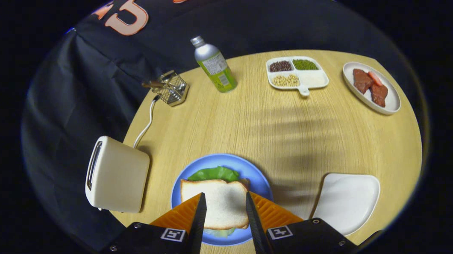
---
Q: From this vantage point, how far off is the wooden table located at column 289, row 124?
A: 27.0 cm
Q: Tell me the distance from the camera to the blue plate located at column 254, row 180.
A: 21.7 cm
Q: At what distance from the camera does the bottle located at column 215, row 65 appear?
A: 31.0 cm
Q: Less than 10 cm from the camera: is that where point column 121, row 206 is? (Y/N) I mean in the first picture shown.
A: N
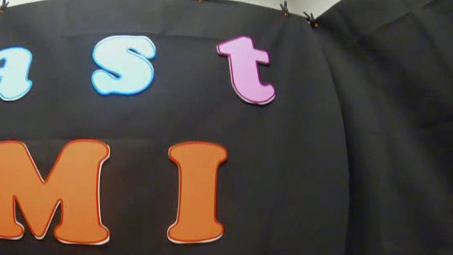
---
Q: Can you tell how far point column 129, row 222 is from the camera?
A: 62.4 cm
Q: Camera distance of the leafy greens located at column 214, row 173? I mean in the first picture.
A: 25.3 cm
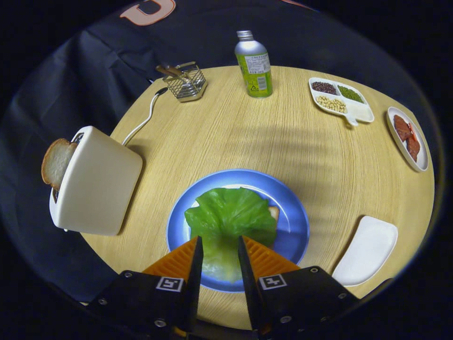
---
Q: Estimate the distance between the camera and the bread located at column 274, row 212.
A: 19.7 cm
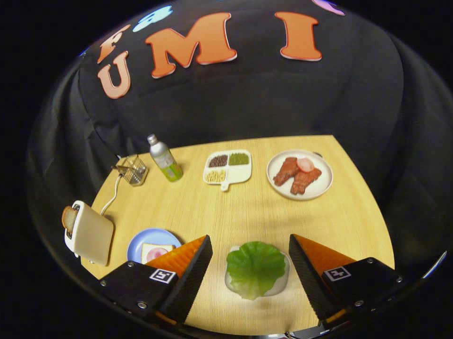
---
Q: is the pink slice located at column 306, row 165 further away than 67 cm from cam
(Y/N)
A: N
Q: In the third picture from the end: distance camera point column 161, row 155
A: 71.1 cm
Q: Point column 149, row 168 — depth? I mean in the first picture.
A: 36.6 cm
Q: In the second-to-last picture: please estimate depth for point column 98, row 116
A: 62.5 cm
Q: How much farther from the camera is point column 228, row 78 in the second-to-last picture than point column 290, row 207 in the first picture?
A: 22.4 cm
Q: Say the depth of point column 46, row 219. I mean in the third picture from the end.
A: 55.0 cm
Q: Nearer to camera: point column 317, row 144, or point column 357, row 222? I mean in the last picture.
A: point column 357, row 222
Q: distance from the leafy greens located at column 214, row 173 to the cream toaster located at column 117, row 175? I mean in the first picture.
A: 25.2 cm
